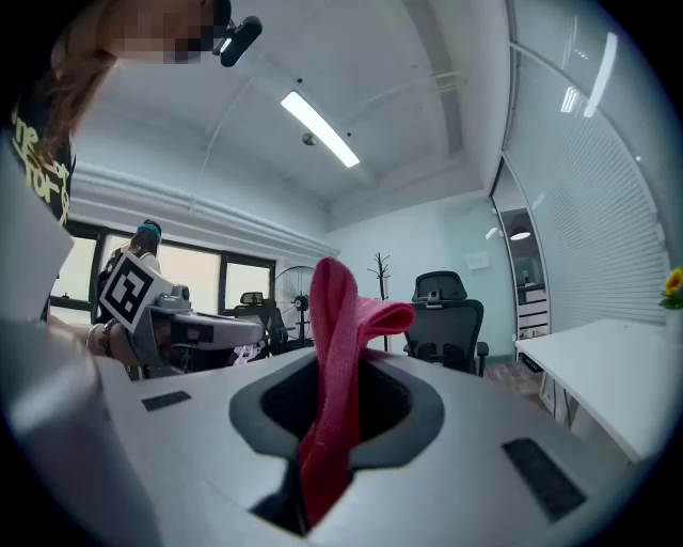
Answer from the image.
Along the viewing direction, how far away is the spot at (409, 209) (feet)?
approx. 8.3 ft
What's the depth to the spot at (426, 239) (feet)?
approx. 7.6 ft
Estimate the distance that separates the spot at (426, 239) and the spot at (355, 178). Use feet.
approx. 6.1 ft
How far into the scene is the spot at (355, 178), counting from the camera (feet)?
approx. 9.8 ft
Judging from the image, how far is the spot at (279, 134) from the spot at (457, 186) (feet)?
approx. 9.5 ft
Which of the spot at (457, 186) or the spot at (416, 337) is the shorter distance from the camera?
the spot at (416, 337)
Camera distance of the spot at (489, 221) (feet)?
approx. 5.8 ft
Is the spot at (279, 134) out past 20 ft from the camera? Return a boolean.
false
